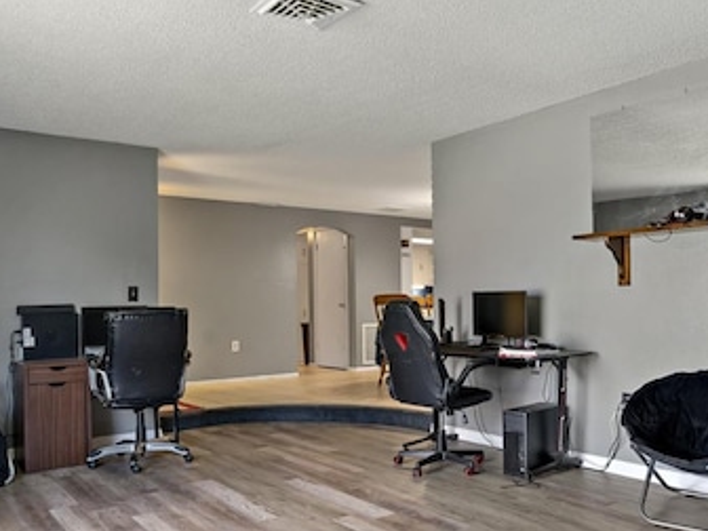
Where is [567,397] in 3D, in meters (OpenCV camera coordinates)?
(1.45, 0.89, 4.45)

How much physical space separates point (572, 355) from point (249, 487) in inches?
84.0

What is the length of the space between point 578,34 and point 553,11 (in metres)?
0.33

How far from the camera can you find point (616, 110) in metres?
4.20

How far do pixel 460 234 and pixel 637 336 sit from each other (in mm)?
1751

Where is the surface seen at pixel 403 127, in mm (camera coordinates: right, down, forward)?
(389, -1035, 5210)

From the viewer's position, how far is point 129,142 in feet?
18.6

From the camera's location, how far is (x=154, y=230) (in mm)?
5811

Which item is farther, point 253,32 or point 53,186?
point 53,186

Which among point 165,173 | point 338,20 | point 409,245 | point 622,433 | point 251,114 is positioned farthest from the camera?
point 409,245

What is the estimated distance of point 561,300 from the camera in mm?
4566

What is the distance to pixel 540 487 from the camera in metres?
3.84

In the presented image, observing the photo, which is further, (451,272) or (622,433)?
(451,272)

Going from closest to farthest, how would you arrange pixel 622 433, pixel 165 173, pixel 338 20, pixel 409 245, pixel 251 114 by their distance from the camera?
pixel 338 20 → pixel 622 433 → pixel 251 114 → pixel 165 173 → pixel 409 245

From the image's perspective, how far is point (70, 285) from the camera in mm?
5441

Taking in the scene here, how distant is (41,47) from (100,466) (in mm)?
2712

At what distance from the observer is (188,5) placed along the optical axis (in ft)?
10.3

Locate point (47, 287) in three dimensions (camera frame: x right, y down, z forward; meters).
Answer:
(-2.31, 0.18, 5.34)

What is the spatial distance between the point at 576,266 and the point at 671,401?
1187 mm

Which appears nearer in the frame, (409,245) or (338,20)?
(338,20)

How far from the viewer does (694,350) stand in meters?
3.75

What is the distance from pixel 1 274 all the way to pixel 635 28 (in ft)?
14.9

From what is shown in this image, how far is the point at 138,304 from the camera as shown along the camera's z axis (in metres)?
5.70
